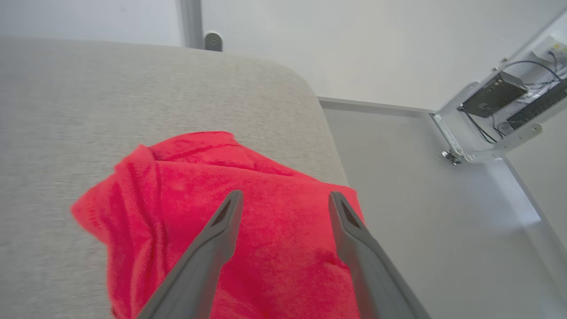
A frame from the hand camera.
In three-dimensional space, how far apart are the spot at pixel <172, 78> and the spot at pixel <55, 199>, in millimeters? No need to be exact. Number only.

191

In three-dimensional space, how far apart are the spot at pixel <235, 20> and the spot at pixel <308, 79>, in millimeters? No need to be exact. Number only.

307

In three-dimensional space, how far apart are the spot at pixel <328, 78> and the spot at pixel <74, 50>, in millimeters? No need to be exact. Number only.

688

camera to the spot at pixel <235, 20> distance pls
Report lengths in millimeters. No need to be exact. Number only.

557

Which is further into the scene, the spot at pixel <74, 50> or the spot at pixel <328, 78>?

spot at pixel <328, 78>

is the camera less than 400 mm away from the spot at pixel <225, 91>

yes

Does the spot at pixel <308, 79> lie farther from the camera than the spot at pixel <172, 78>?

yes

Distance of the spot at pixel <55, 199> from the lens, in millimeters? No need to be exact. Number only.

177

